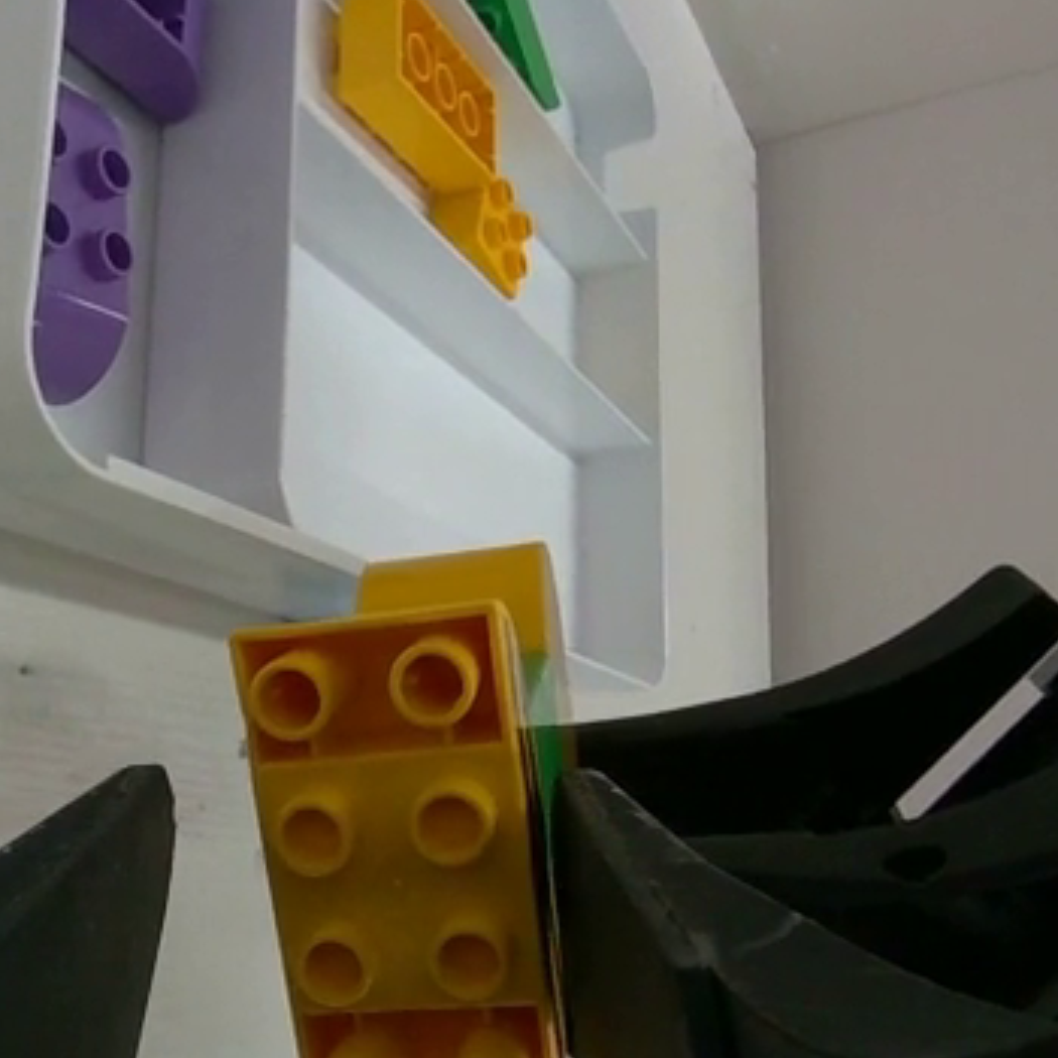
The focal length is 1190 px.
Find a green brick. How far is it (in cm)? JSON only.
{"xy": [500, 4], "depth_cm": 36.8}
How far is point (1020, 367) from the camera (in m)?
0.780
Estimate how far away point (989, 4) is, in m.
0.745
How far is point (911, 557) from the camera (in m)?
0.795
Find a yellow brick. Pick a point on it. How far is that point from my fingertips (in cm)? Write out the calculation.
Where the fingertips would meet: at (376, 792), depth ≈ 14.9 cm
Yellow brick: at (412, 89), depth ≈ 33.2 cm
Ahead = object depth - fingertip depth = 33.2 - 14.9 = 18.3 cm
Right of the fingertips ≈ 0.3 cm
Down from the fingertips ≈ -17.9 cm
Distance = √(ahead² + right² + down²) = √(18.3² + 0.3² + (-17.9)²) = 25.6 cm
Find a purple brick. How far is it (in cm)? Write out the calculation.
Pixel: (86, 225)
Opposite edges: (73, 396), (101, 107)
Span in pixels = √((101 - 73)² + (396 - 107)²) = 290 px
Physical span ≈ 5.5 cm
Depth = focal length · physical span / span in pixels = 1190 · 5.5 / 290 = 22.6 cm
